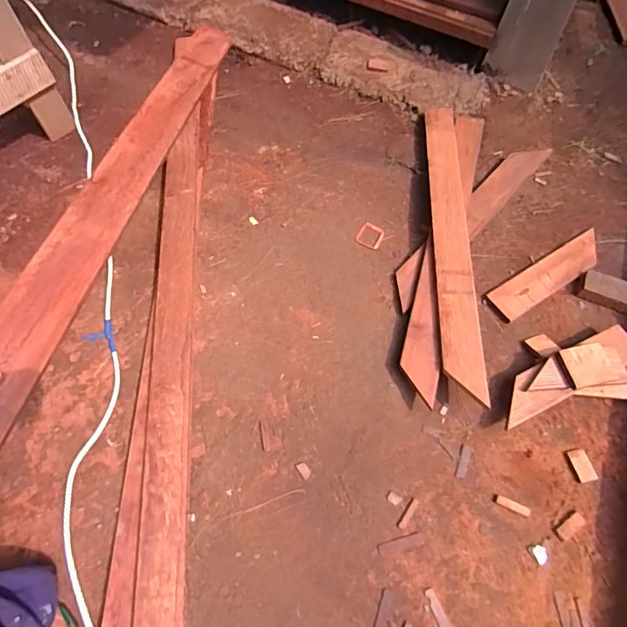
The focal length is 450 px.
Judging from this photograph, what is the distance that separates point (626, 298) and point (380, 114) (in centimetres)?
87.1

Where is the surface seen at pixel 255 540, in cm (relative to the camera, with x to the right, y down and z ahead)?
(-11.1, 43.7, 86.6)

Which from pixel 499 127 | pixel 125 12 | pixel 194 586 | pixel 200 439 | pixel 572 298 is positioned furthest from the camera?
pixel 125 12

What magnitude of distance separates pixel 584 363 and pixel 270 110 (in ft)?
3.788

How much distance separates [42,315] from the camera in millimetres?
614

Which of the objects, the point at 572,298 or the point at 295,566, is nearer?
the point at 295,566

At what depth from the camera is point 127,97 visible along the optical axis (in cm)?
149.4

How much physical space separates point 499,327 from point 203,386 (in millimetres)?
722

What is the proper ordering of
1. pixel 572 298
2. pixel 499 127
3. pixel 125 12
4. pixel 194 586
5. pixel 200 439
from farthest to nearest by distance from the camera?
pixel 125 12 > pixel 499 127 > pixel 572 298 > pixel 200 439 > pixel 194 586

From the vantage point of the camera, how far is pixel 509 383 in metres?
1.037

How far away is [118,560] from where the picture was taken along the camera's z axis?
829 mm

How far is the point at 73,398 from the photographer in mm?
1000

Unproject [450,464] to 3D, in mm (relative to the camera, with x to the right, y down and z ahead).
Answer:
(289, 320, 950)

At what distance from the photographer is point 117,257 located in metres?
1.171

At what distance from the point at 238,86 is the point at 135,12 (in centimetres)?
52.4

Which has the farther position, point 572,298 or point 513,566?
point 572,298

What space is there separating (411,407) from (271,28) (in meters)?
1.365

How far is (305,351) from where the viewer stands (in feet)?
3.492

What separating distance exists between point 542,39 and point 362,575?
151.5cm

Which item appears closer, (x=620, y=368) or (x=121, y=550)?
(x=121, y=550)

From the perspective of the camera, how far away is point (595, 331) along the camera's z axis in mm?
1090

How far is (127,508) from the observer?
874 millimetres

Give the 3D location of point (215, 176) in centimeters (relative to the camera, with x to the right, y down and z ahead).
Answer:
(-29.0, -40.8, 133.5)
